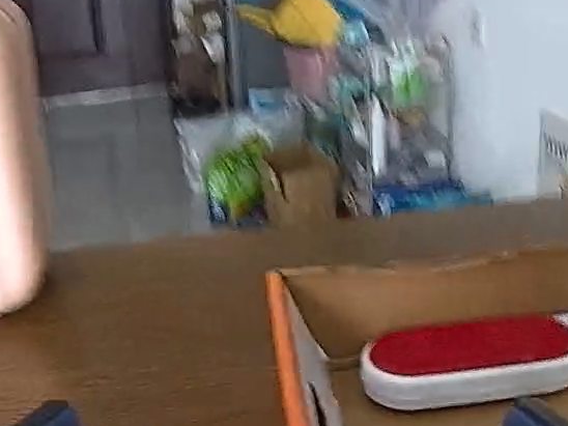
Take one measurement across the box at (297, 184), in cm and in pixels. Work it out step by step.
Actual size ≈ 23.5 cm
Edge pixels: (264, 188), (336, 180)
Size in the image = √((336 - 264)² + (188 - 180)²) = 72 px
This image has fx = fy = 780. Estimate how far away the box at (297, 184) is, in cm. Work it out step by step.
Depth = focal length × actual size / size in the image = 780 × 23.5 / 72 = 254.6 cm
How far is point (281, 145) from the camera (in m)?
2.71
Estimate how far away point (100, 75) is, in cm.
474.1
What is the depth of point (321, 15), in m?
2.65
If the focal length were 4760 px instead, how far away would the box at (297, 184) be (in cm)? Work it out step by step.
Depth = focal length × actual size / size in the image = 4760 × 23.5 / 72 = 1553.6 cm
